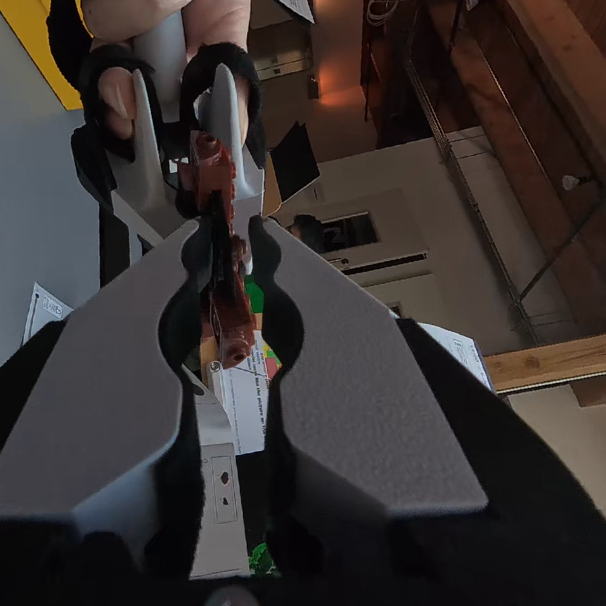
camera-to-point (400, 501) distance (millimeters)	69
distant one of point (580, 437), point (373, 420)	point (580, 437)
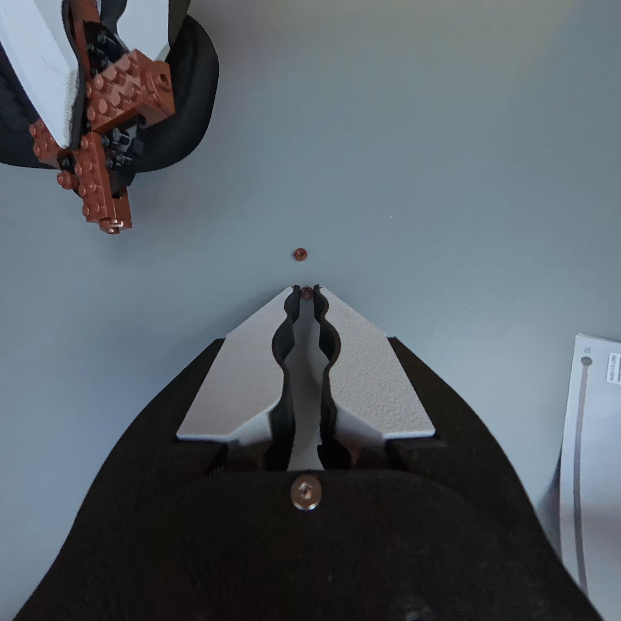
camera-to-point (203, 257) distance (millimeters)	169
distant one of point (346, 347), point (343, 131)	point (343, 131)
